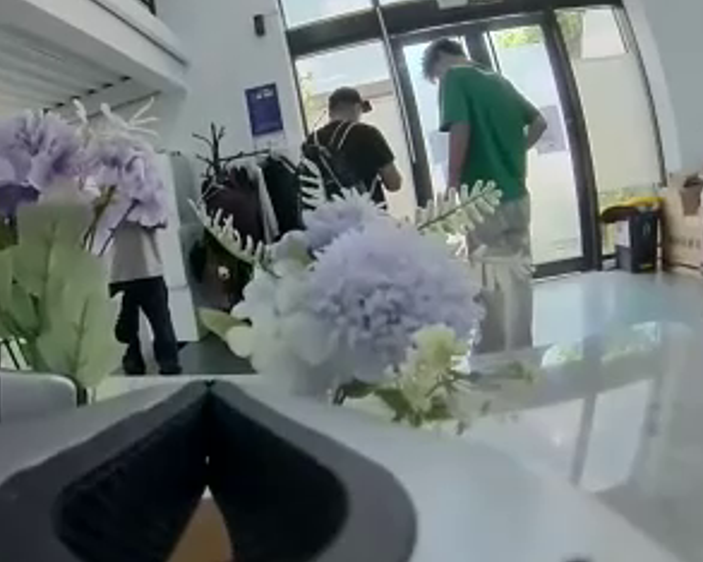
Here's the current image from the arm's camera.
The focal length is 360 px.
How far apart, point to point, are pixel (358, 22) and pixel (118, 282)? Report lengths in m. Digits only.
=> 3.178
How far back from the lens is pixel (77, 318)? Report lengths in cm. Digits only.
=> 15.2
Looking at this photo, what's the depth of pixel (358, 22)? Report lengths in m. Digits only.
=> 3.040
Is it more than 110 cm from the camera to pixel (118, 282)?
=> yes
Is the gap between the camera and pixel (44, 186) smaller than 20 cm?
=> yes
